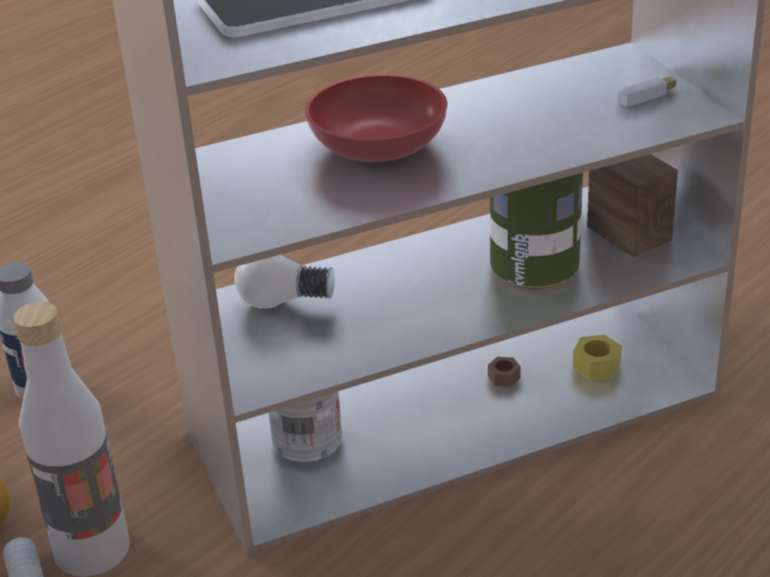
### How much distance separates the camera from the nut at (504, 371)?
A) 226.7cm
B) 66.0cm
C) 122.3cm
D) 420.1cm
C

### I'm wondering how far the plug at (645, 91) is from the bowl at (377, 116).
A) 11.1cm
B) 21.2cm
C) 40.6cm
B

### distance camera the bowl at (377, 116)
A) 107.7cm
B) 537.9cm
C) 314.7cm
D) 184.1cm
A

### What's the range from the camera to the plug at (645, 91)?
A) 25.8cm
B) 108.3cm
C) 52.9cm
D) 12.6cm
B

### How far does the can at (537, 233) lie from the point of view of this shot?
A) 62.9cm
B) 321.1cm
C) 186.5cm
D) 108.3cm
D

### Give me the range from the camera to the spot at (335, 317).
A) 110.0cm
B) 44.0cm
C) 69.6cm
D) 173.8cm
A

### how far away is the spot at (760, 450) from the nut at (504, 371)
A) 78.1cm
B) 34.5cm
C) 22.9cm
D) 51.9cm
C

